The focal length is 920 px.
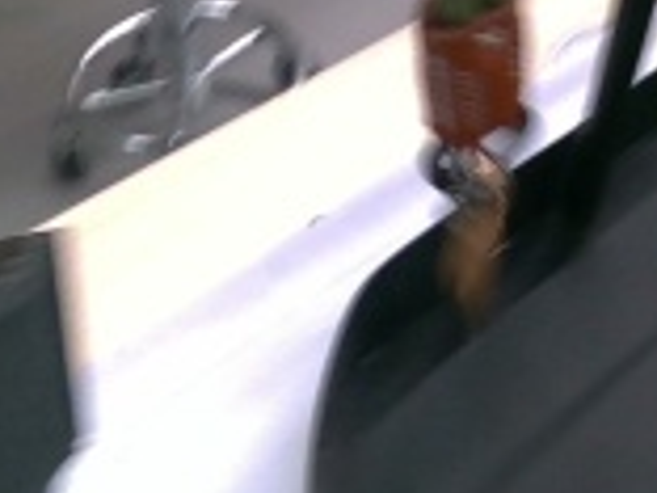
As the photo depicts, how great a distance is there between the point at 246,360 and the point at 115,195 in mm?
112

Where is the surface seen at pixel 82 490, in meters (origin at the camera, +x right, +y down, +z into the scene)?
(-0.062, 0.062, 0.240)

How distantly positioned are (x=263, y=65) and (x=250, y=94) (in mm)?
81

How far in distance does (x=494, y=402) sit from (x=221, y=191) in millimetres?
139

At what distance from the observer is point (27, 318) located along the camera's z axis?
3.38 inches

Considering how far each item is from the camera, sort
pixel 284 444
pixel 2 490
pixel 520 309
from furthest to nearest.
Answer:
pixel 520 309
pixel 284 444
pixel 2 490

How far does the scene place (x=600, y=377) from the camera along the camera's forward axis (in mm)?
252

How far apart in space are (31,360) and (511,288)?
8.10 inches

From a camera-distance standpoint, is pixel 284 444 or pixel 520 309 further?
pixel 520 309

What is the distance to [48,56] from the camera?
5.224 feet

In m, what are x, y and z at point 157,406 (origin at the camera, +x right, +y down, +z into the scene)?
(-0.046, 0.044, 0.257)

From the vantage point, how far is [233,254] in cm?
30.9

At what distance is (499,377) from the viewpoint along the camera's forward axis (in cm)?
25.4

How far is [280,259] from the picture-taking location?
299 millimetres

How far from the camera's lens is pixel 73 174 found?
53.48 inches

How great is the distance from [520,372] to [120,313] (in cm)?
12.8

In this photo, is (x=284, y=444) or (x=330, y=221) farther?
(x=330, y=221)

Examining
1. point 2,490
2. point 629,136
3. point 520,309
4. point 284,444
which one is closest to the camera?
point 2,490

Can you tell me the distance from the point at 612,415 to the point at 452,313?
0.054m

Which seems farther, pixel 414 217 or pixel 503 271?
pixel 414 217

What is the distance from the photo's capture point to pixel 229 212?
32.9 cm

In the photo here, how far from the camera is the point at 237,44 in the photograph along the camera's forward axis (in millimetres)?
1443

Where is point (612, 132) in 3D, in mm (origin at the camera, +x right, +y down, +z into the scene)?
(84, -34, 264)
